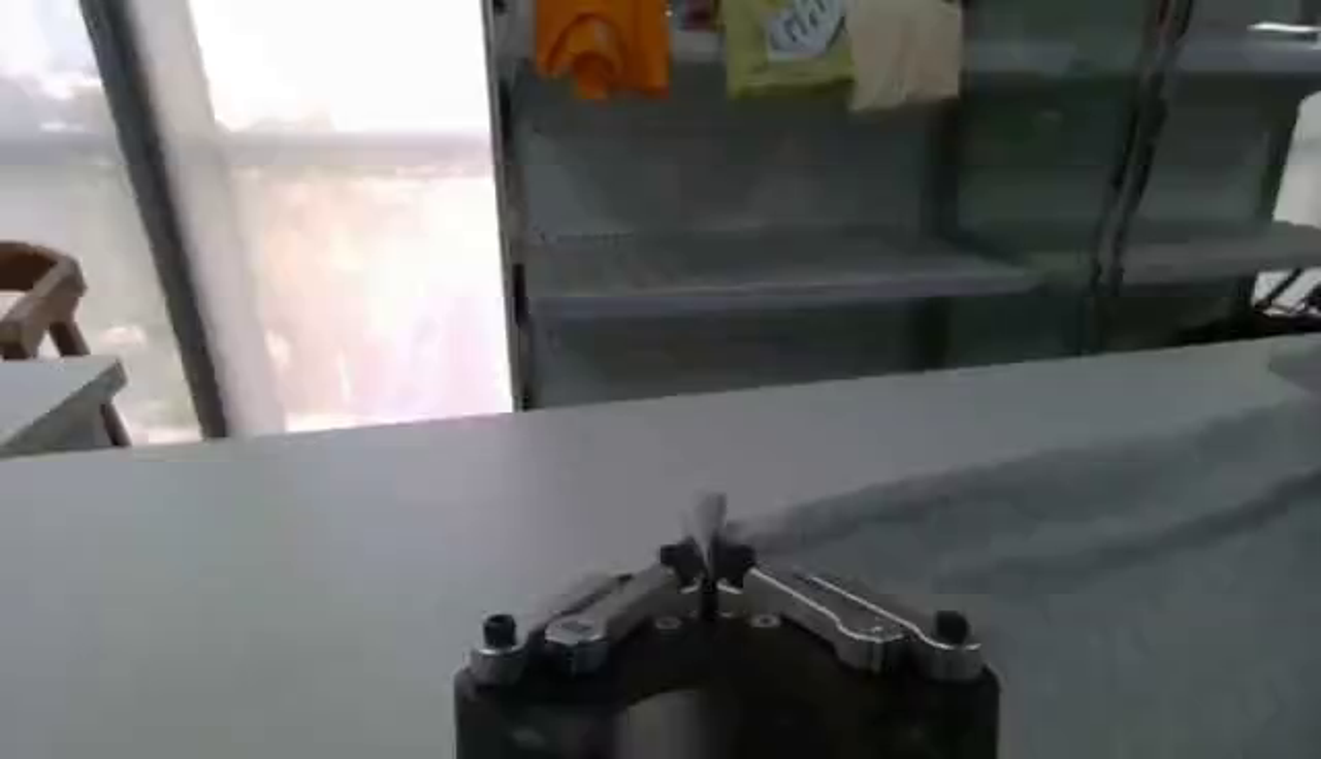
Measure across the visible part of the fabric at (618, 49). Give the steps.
True size ≈ 17.8 cm
Edges: (535, 49), (667, 49)
Size in pixels = 667 - 535 = 132 px
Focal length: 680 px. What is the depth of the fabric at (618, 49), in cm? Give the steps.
Depth = focal length × true size / size in pixels = 680 × 17.8 / 132 = 91.7 cm
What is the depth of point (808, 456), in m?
0.443
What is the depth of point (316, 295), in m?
1.520
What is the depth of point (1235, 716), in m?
0.251
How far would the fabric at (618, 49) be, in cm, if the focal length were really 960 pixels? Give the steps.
Depth = focal length × true size / size in pixels = 960 × 17.8 / 132 = 129.5 cm
